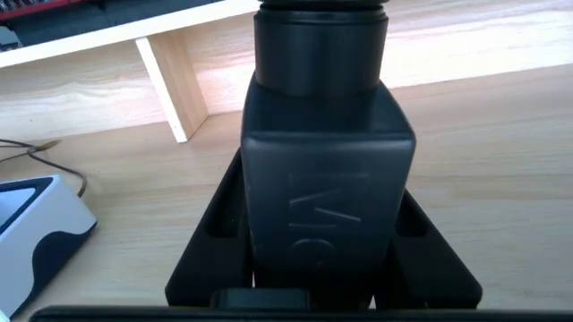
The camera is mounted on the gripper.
> Estimate depth: point (412,109). (Unit: cm)
Depth: 36.2 centimetres.
> closer one? point (124,66) / point (312,128)
Going with point (312,128).
> How far would I have to move to get from point (390,116) to point (364,172) in a straight line? (Unit: cm)
Estimated: 1.4 centimetres.
> I want to know how far point (120,77) is from point (124,66). (Unit: cm)
Close to 2.3 centimetres.
> Let me know the depth of point (120,77). (Unit: cm)
Maybe 46.3 centimetres.
> how far point (312,128) from point (412,109)
(Unit: cm)
I get 34.3 centimetres.
